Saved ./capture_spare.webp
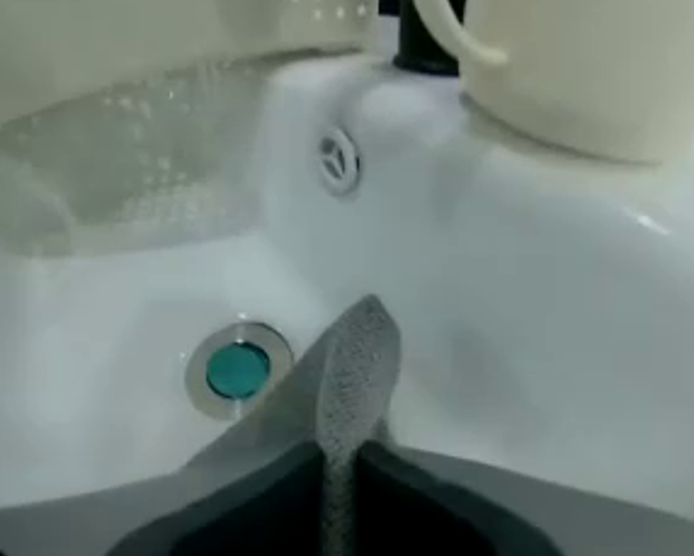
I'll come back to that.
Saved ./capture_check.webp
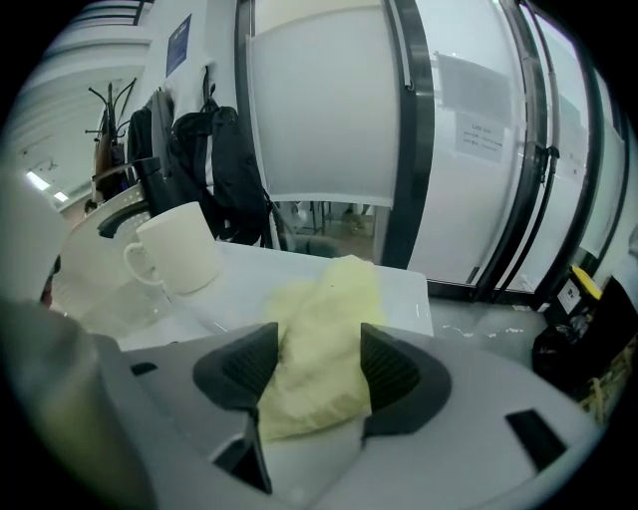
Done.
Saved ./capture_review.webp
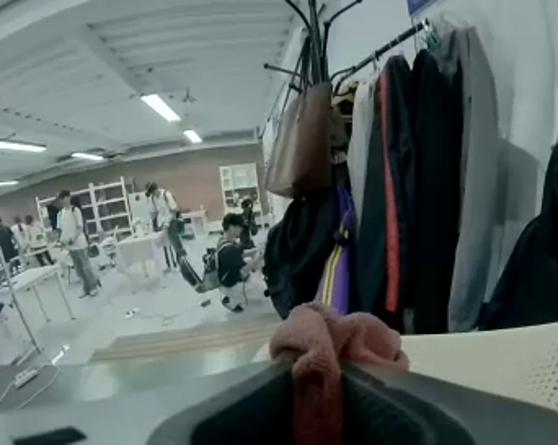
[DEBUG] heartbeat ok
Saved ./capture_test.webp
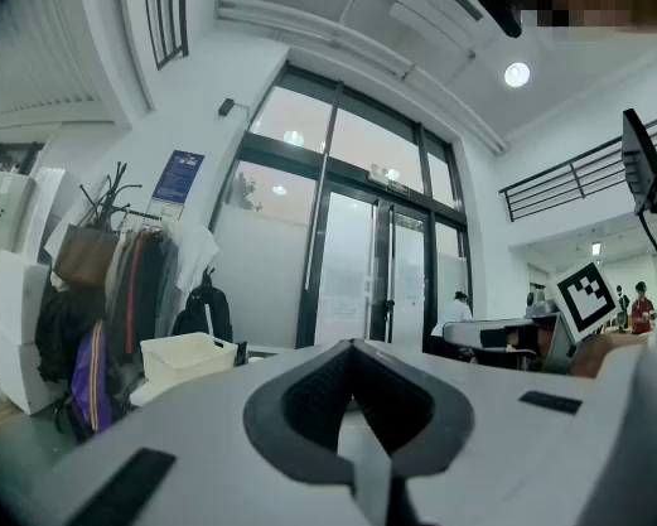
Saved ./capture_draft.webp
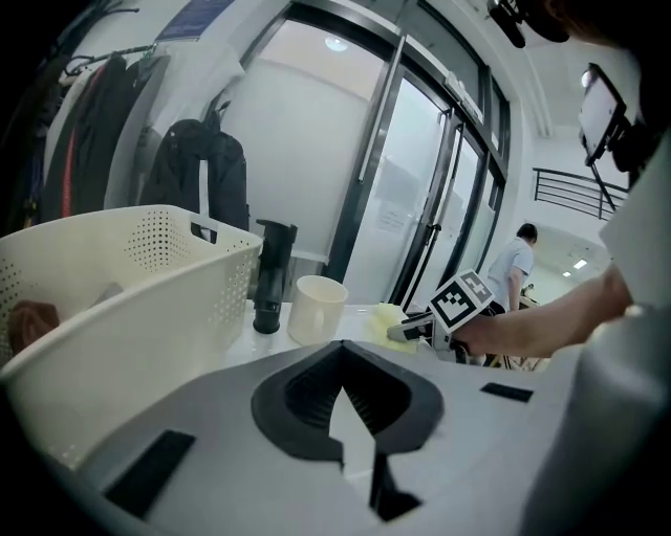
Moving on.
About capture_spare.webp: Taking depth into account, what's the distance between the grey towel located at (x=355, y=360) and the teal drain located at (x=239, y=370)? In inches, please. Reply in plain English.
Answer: Measured point to point, the grey towel located at (x=355, y=360) and the teal drain located at (x=239, y=370) are 3.8 in apart.
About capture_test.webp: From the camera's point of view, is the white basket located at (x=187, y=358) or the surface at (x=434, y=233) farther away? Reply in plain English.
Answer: Between the surface at (x=434, y=233) and the white basket located at (x=187, y=358), the more distant from the lens is the surface at (x=434, y=233).
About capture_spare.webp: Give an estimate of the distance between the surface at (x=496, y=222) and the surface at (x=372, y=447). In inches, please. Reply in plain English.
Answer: A straight line from the surface at (x=496, y=222) to the surface at (x=372, y=447) would be 3.4 in long.
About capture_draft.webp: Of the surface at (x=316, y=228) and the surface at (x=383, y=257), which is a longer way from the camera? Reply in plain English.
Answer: Between the surface at (x=383, y=257) and the surface at (x=316, y=228), the one that lies farther from the camera is the surface at (x=383, y=257).
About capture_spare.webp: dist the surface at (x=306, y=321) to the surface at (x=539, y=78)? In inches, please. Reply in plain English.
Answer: Straight-line distance, the surface at (x=306, y=321) to the surface at (x=539, y=78): 6.5 in.
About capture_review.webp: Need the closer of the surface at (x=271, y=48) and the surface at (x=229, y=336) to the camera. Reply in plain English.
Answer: The surface at (x=271, y=48) and the surface at (x=229, y=336) differ in depth, and the closer of them is the surface at (x=229, y=336).
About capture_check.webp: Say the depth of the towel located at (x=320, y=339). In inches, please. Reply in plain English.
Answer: The z-distance from the camera to the towel located at (x=320, y=339) is 3.9 in.
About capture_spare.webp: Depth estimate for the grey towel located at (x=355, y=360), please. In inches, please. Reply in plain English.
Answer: The estimated depth of the grey towel located at (x=355, y=360) from the camera is 4.9 in.
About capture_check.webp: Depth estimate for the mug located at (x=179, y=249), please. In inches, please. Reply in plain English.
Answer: Judging by eye, the mug located at (x=179, y=249) is 5.1 in from the camera.
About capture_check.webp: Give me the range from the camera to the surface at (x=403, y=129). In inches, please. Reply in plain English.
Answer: The surface at (x=403, y=129) sits 20.8 in from the camera.
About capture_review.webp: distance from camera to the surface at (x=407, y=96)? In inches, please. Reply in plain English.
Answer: The surface at (x=407, y=96) sits 19.1 in from the camera.
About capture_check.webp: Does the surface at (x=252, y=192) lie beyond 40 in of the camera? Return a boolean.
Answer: False
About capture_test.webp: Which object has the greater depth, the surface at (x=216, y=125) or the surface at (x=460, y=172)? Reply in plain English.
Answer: Looking at the surface at (x=216, y=125) and the surface at (x=460, y=172), the one further back is the surface at (x=460, y=172).
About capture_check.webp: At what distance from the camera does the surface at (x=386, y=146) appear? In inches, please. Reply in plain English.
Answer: The surface at (x=386, y=146) appears at a camera distance of 25.1 in.
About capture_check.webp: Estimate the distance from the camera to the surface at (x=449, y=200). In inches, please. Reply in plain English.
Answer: The surface at (x=449, y=200) appears at a camera distance of 25.2 in.
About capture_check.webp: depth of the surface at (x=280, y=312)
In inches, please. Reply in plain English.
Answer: The surface at (x=280, y=312) lies at roughly 4.6 in from the camera.
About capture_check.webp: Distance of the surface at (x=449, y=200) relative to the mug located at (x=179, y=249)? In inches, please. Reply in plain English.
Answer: The Euclidean distance from the mug located at (x=179, y=249) to the surface at (x=449, y=200) measures 40.8 in.
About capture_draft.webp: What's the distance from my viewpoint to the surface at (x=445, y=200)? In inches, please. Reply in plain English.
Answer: The camera sees the surface at (x=445, y=200) at a depth of 51.5 in.
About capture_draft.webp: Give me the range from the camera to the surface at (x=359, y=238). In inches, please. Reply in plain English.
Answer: The z-distance from the camera to the surface at (x=359, y=238) is 45.9 in.
